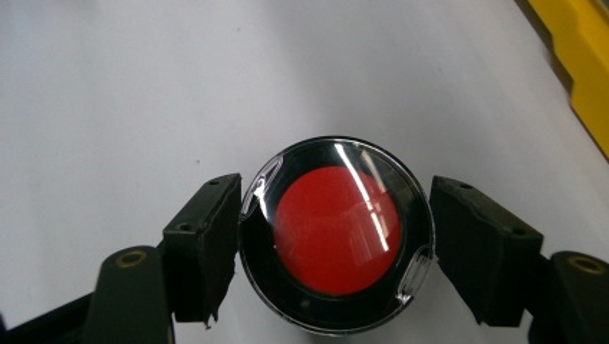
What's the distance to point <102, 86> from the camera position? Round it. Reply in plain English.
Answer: Along the camera's viewing axis, point <102, 86> is 6 inches out.
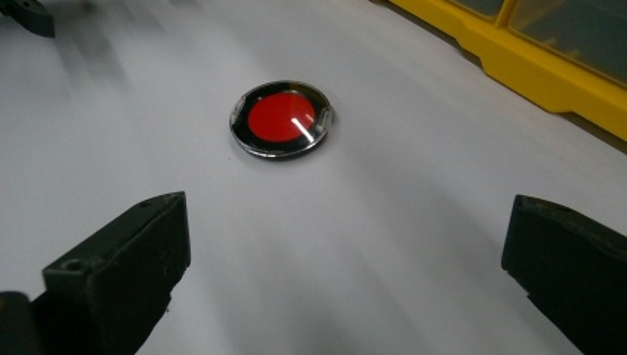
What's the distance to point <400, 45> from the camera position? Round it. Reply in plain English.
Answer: Along the camera's viewing axis, point <400, 45> is 9 inches out.
